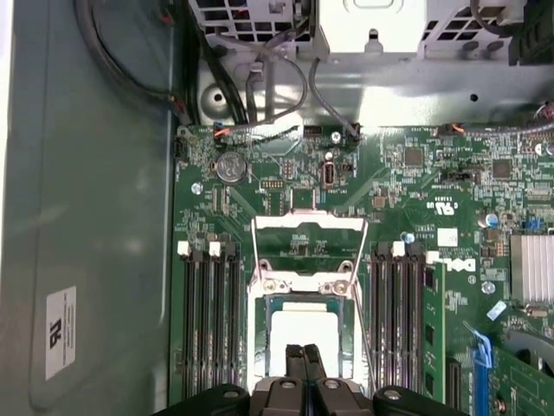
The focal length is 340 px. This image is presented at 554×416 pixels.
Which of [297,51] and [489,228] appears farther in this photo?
[297,51]

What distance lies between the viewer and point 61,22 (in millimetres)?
126

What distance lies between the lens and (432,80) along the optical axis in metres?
0.245

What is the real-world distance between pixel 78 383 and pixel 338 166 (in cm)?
18.3

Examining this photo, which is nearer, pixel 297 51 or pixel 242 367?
pixel 242 367

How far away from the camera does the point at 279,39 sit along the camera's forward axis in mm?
232

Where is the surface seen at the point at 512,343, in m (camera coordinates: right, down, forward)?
(0.136, 0.075, 0.194)

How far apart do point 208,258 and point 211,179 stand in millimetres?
54

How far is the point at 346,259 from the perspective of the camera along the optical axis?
22.9 centimetres

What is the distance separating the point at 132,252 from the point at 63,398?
0.074 m

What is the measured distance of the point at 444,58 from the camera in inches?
9.64

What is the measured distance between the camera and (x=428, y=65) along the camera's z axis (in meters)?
0.245

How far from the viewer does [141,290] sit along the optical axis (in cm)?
19.5

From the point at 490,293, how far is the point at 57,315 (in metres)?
0.240

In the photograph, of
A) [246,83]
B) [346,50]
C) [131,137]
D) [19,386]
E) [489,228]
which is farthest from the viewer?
[246,83]

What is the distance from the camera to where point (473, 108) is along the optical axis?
0.795ft

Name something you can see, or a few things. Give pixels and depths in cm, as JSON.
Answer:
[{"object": "small silvery-grey square cpu", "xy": [303, 321], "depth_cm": 22.0}]

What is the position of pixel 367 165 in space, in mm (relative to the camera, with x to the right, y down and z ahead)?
(61, -32, 231)
